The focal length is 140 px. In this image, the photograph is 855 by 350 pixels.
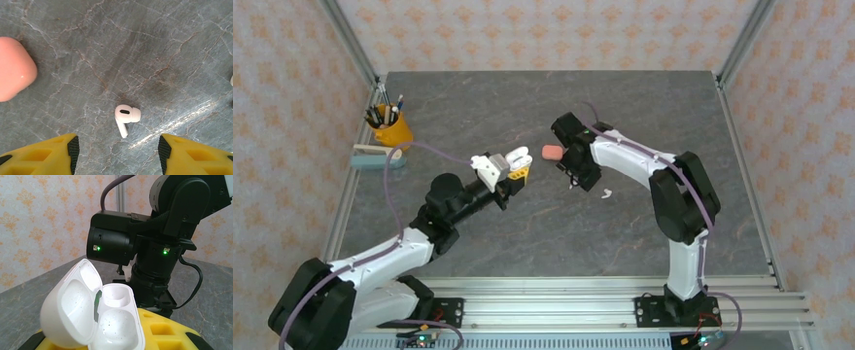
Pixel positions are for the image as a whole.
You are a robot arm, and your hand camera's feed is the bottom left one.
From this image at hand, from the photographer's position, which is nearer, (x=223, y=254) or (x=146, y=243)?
(x=146, y=243)

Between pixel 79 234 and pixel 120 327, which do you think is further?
pixel 79 234

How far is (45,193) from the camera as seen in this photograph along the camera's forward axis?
51.6 cm

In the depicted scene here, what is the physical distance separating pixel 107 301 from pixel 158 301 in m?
0.157

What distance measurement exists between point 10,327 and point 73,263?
0.342 meters

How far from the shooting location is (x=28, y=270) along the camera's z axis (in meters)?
0.540

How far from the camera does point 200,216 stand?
0.138m

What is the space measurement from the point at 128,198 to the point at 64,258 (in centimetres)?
47.7

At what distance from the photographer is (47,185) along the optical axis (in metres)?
0.516

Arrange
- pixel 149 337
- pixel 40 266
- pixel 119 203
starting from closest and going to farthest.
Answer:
pixel 149 337
pixel 40 266
pixel 119 203

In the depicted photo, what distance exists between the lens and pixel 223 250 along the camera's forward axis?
23.88 inches

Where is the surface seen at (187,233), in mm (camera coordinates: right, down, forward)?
(77, -31, 152)

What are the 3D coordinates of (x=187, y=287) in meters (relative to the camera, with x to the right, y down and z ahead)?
(0.237, 0.080, 0.463)

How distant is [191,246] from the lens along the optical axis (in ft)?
0.583

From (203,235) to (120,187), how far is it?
1.578 ft

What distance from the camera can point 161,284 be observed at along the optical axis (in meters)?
0.205

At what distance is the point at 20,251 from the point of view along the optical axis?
0.501m

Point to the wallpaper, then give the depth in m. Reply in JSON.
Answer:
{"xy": [36, 230], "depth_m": 0.526}

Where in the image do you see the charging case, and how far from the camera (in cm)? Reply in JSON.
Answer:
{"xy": [73, 317], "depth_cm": 5.2}
